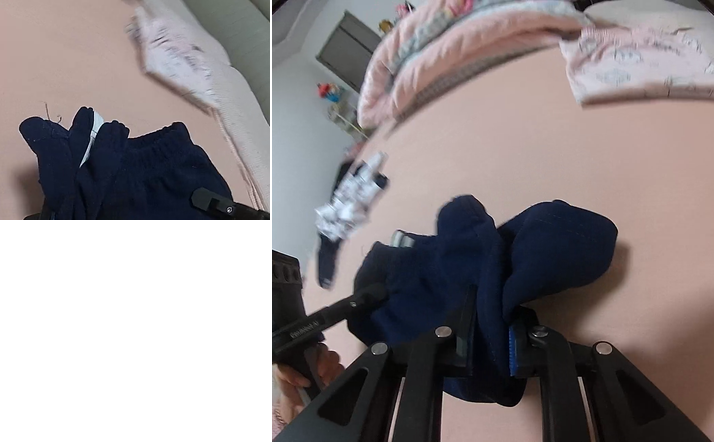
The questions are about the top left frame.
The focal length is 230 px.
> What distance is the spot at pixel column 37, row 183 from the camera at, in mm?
I'd estimate 149 millimetres.
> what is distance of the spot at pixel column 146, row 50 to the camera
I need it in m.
It's about 0.400 metres away.
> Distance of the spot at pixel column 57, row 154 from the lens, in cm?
I'd estimate 10.8 centimetres.
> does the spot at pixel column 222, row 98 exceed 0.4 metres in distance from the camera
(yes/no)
yes
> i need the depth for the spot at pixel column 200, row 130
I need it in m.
The camera is 0.439 metres from the spot at pixel column 200, row 130.
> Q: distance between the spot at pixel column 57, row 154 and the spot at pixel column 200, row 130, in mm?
Somewhere around 372 millimetres.
